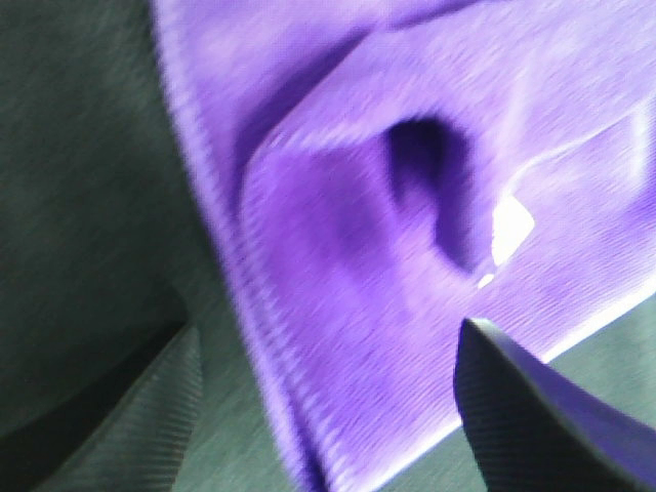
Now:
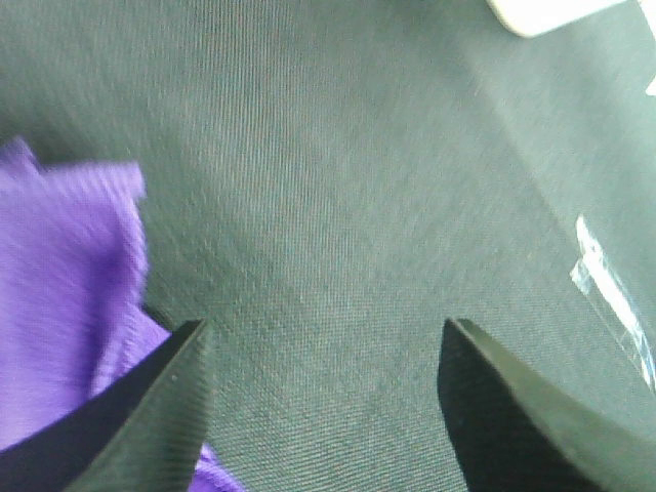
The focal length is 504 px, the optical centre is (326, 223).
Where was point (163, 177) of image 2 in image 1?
out of view
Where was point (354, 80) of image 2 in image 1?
out of view
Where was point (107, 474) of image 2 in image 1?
on the gripper
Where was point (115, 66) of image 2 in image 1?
out of view
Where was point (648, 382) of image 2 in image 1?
out of view
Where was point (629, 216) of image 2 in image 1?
out of view
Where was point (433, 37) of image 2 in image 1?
out of view
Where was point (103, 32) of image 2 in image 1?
out of view
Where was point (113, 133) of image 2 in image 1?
out of view
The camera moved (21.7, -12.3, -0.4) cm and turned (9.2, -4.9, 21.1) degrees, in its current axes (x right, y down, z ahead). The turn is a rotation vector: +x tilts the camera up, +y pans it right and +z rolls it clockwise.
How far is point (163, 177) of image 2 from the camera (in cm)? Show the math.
Same point in image 1: out of view, so can't triangulate
Depth ≈ 19.8 cm
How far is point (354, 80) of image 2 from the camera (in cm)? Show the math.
Same point in image 1: out of view, so can't triangulate
Depth ≈ 25.4 cm
